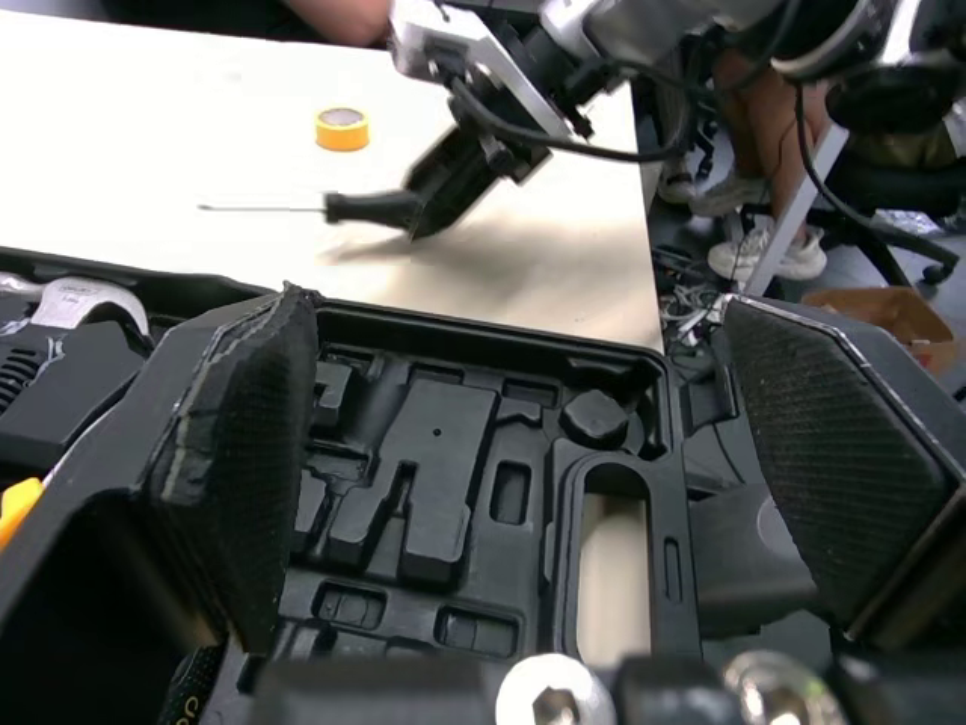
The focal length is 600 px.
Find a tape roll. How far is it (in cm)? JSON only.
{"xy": [340, 129], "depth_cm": 46.0}
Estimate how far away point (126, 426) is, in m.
0.059
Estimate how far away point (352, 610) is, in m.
0.206
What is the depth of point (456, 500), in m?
0.229
